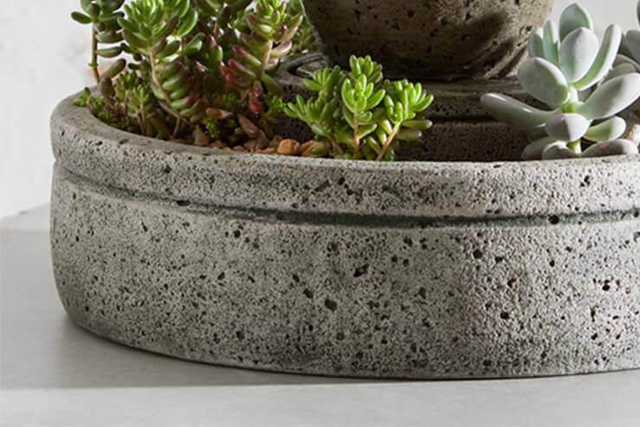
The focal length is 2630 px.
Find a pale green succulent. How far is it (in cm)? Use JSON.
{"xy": [571, 91], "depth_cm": 132.3}
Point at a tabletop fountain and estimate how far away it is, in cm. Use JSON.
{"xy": [452, 156], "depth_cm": 139.3}
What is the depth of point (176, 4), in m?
1.340
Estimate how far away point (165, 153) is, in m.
1.290
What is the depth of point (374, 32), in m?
1.410
